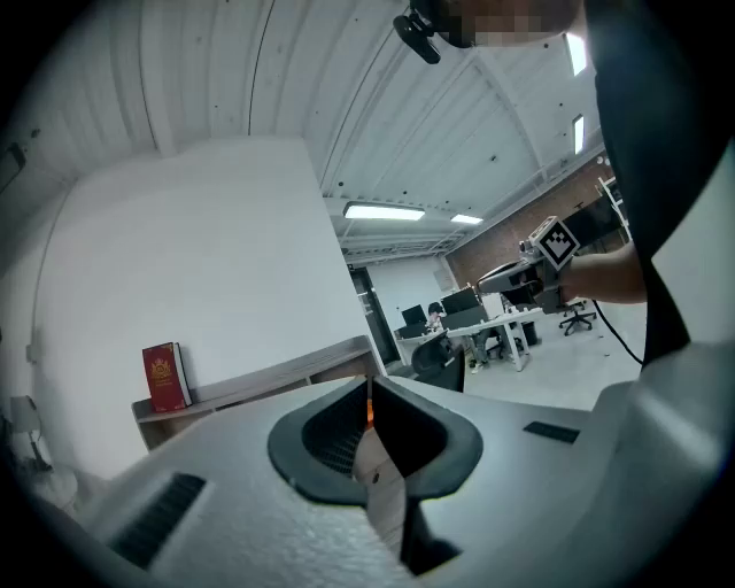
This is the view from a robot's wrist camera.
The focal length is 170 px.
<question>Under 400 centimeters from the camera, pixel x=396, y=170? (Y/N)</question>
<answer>Y</answer>
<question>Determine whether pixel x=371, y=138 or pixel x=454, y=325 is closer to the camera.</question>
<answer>pixel x=371, y=138</answer>
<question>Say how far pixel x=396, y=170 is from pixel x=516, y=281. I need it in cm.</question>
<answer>225 centimeters</answer>
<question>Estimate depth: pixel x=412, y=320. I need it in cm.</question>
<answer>348 centimeters</answer>
